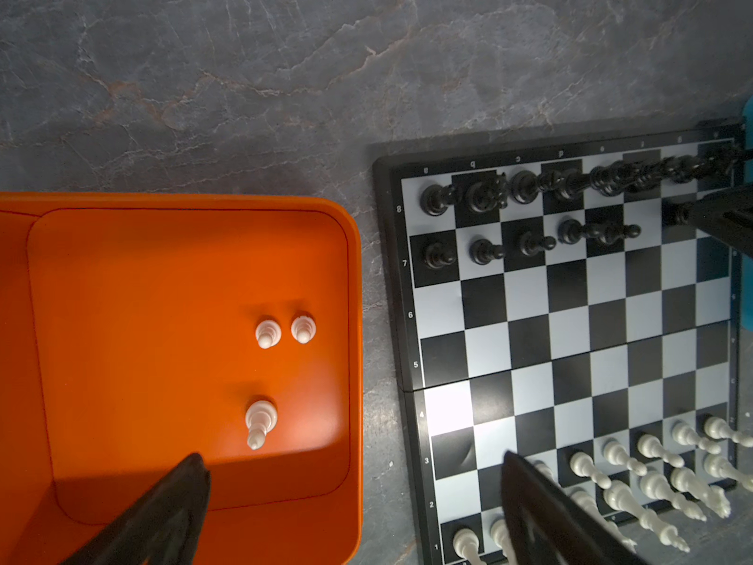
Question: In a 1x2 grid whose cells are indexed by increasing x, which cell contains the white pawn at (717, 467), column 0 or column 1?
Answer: Column 1.

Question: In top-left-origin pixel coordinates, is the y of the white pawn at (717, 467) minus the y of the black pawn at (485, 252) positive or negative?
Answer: Positive.

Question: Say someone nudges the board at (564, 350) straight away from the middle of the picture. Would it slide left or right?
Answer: Right.

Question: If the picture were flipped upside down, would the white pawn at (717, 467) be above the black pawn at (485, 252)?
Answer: Yes.

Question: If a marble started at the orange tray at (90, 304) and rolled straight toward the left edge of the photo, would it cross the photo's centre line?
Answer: No.

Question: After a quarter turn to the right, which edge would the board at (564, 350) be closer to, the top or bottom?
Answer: Bottom.

